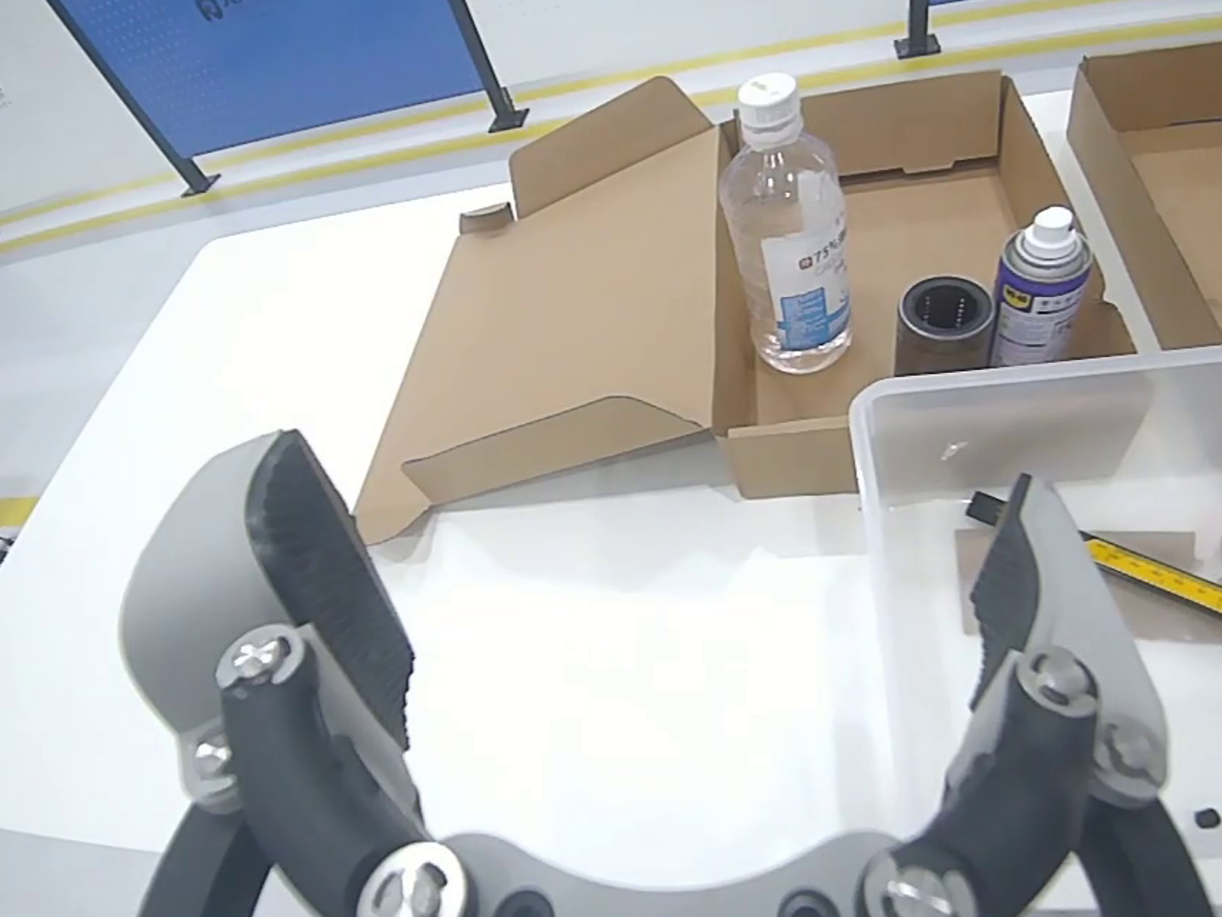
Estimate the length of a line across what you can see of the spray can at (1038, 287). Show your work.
Physical size ≈ 4.3 cm
Edges: (996, 280), (1082, 296)
Size in pixels = √((1082 − 996)² + (296 − 280)²) = 87 px
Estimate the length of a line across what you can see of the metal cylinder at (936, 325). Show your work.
Physical size ≈ 4.8 cm
Edges: (897, 325), (991, 325)
Size in pixels = 991 − 897 = 94 px
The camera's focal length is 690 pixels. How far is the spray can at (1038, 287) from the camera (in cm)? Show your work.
Depth = focal length × physical size / size in pixels = 690 × 4.3 / 87 = 34.1 cm
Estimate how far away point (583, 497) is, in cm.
44.1
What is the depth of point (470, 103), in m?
2.649
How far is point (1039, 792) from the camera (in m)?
0.072
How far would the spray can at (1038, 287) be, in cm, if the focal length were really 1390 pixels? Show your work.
Depth = focal length × physical size / size in pixels = 1390 × 4.3 / 87 = 68.7 cm
